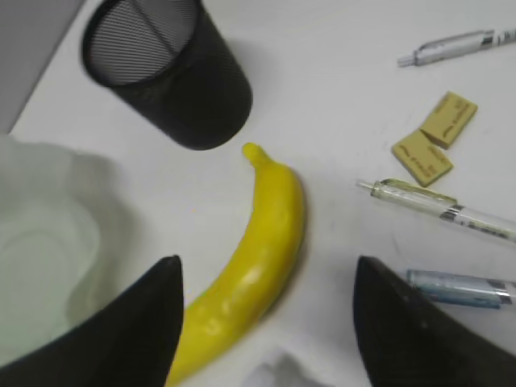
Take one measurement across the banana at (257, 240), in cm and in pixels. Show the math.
True span ≈ 13.3 cm
Edge pixels: (215, 359), (284, 164)
Apparent span = √((284 − 215)² + (359 − 164)²) = 207 px
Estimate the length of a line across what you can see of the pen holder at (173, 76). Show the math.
True span ≈ 7.6 cm
Edge pixels: (137, 111), (209, 15)
Apparent span = √((209 − 137)² + (111 − 15)²) = 120 px
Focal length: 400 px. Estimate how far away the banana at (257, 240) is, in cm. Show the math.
Distance = focal length × true span / apparent span = 400 × 13.3 / 207 = 25.7 cm
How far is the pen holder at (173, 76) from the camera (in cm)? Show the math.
Distance = focal length × true span / apparent span = 400 × 7.6 / 120 = 25.3 cm
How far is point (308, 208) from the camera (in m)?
0.28
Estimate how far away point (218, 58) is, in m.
0.25
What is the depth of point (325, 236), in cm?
26.8
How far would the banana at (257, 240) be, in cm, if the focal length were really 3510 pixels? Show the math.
Distance = focal length × true span / apparent span = 3510 × 13.3 / 207 = 225.5 cm
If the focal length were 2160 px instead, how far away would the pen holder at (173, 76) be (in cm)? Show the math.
Distance = focal length × true span / apparent span = 2160 × 7.6 / 120 = 136.8 cm
